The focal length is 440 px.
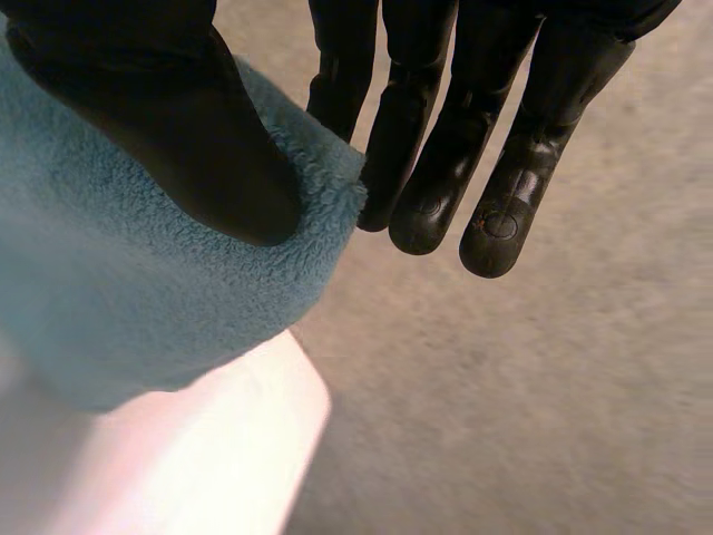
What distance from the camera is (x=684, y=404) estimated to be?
72.4 centimetres

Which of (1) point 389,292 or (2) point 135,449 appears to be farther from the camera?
(1) point 389,292

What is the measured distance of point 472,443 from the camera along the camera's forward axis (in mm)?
810

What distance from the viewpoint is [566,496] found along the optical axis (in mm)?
803

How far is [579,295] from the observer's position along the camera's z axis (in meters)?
0.710

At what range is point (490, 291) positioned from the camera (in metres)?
0.735

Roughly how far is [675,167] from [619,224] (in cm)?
10.8

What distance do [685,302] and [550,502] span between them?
1.422 feet

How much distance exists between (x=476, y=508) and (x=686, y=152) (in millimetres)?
716

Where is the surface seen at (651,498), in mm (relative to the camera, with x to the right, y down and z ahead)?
(533, 419, 776)

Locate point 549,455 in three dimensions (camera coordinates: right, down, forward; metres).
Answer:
(0.357, 0.347, 0.789)

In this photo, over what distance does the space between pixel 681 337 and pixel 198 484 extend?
2.426 ft

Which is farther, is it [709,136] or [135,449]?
[709,136]

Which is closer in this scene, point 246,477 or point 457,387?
point 246,477

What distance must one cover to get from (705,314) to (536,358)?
26.2cm

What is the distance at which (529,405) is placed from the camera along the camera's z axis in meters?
0.772

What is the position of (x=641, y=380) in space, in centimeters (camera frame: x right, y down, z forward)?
(48.2, 19.5, 72.6)

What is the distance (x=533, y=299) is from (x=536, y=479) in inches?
13.91

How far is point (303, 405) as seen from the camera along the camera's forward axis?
2.386ft

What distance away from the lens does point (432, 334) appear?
772 millimetres

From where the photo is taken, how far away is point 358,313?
2.582 feet
